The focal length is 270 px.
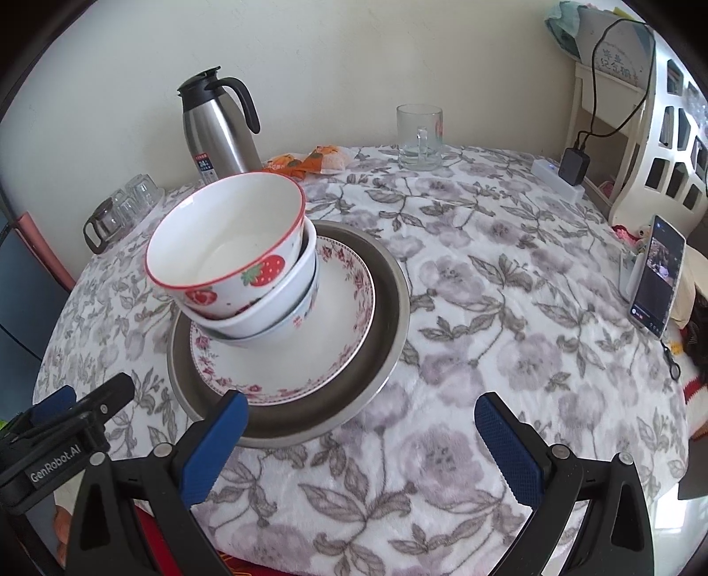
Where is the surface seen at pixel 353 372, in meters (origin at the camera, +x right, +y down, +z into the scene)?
(-0.004, 0.043, 0.190)

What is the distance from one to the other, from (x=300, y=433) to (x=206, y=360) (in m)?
0.118

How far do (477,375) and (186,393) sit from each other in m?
0.256

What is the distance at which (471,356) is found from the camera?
23.7 centimetres

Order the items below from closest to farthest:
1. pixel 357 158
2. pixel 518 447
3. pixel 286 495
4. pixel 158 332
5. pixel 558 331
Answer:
1. pixel 518 447
2. pixel 286 495
3. pixel 558 331
4. pixel 158 332
5. pixel 357 158

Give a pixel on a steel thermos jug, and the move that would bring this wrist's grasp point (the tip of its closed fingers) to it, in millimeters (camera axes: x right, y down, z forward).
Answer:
(217, 129), offset (-253, -362, 225)

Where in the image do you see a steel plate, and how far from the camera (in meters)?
(381, 368), 0.183 meters

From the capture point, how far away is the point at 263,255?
0.414 ft

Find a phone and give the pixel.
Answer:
[657, 277]

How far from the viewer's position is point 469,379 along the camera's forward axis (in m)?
0.225

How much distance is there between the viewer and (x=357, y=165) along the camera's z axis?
0.460 m

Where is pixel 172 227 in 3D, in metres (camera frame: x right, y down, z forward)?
(-0.137, -0.062, 0.159)

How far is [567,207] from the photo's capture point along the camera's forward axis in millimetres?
347

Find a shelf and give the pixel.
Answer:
(610, 97)

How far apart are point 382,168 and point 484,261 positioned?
0.884 feet

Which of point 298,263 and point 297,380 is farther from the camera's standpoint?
point 297,380

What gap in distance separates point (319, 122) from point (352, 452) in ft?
2.031

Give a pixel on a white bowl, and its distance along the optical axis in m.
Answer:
[270,315], 0.164 m

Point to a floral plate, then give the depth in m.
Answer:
(328, 350), 0.228 m

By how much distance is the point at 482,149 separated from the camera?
0.473m

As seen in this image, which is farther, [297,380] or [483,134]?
[483,134]

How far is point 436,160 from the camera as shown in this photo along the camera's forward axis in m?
0.411

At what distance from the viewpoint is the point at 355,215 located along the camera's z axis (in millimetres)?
372
